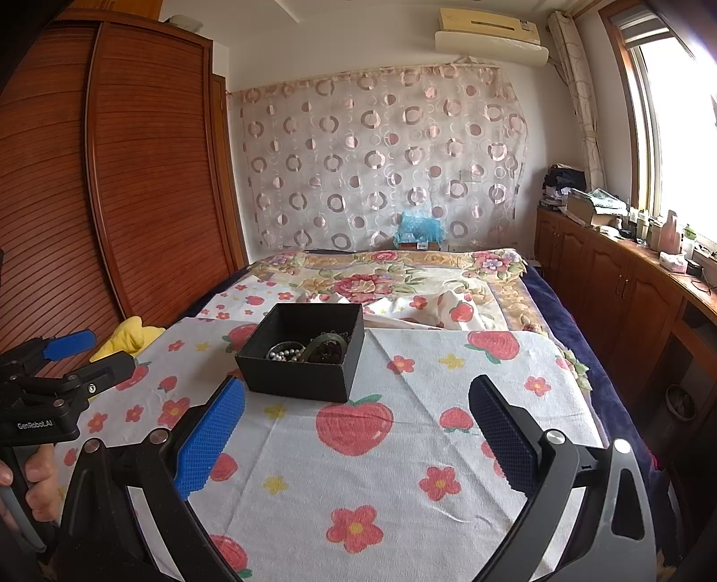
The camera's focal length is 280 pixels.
By my estimate, point column 158, row 128 is 29 inches from the camera.
Point column 265, row 251 and point column 451, row 200 sit about 64 inches from each other.
The picture puts point column 451, row 200 at a depth of 75 inches.
The picture puts point column 572, row 437 at a depth of 8 inches.
Seen from the camera, point column 230, row 330 lies at a depth of 17 inches.
